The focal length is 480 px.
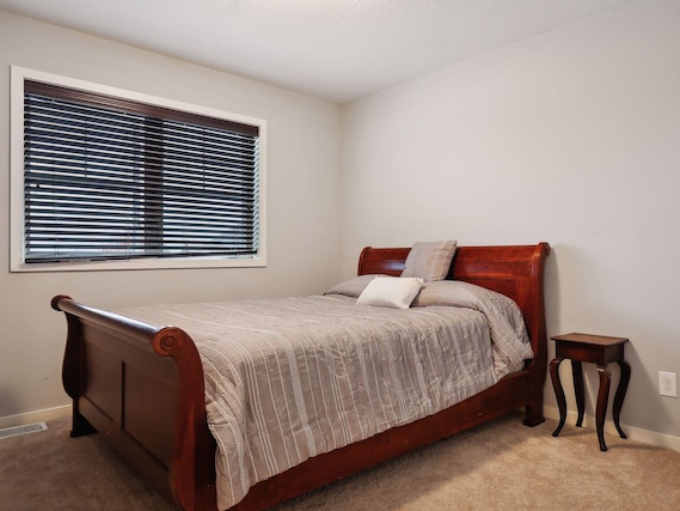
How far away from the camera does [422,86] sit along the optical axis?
377cm

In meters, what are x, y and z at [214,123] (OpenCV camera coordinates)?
(-0.97, -1.02, 3.73)

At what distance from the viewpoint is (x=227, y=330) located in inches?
77.7

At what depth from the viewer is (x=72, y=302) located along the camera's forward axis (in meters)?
2.52

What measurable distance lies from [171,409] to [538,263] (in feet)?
7.20

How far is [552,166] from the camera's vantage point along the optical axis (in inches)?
116

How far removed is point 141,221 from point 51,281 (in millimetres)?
683

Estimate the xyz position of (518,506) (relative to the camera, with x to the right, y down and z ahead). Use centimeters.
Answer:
(71, 99, 188)

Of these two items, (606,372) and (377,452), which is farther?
(606,372)

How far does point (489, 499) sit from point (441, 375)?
0.58m

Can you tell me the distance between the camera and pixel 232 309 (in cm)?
276

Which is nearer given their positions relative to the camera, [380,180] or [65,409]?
[65,409]

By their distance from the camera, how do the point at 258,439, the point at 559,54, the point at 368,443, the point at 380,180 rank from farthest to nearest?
the point at 380,180, the point at 559,54, the point at 368,443, the point at 258,439

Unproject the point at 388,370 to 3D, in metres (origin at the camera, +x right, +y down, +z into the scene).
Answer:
(0.22, 0.50, 2.09)

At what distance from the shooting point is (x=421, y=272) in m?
3.29

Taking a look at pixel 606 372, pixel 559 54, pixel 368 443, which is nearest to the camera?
pixel 368 443

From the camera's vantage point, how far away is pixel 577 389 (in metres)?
2.72

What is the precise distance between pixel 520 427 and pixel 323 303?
140 cm

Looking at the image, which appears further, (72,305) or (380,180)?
(380,180)

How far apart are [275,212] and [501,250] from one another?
1899mm

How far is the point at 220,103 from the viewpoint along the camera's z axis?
12.3ft

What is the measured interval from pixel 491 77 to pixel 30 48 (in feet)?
9.69

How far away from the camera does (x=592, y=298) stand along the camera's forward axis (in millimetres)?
2767
